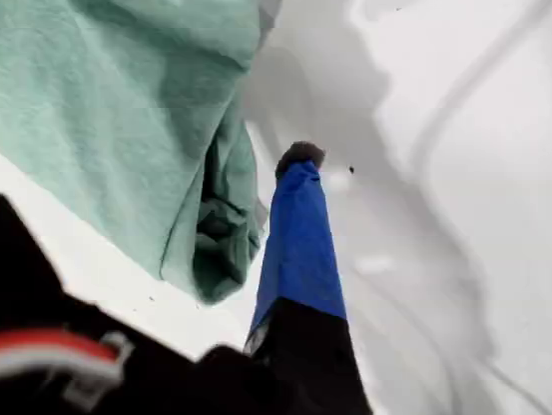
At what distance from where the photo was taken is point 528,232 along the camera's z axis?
239 mm

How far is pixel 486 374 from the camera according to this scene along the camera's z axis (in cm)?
28.0

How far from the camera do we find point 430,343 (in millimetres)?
288

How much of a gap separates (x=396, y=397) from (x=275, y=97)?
0.201m

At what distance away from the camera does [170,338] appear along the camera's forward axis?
379 mm

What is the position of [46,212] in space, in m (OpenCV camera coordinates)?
(-0.176, 0.004, 0.379)

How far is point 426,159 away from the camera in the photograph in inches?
9.62

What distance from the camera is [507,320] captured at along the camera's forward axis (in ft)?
0.862

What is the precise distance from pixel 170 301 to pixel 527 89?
26.9 centimetres

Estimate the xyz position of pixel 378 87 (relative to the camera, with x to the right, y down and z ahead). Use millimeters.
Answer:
(50, -59, 239)

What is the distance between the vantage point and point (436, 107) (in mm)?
232

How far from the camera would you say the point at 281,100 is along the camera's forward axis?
26.3cm

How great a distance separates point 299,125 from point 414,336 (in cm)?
14.1

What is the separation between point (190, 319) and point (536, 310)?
0.746ft

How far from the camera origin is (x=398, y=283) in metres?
0.282

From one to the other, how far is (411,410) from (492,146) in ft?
0.581

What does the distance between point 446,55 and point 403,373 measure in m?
0.190

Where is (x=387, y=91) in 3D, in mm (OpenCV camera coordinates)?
(54, -56, 238)
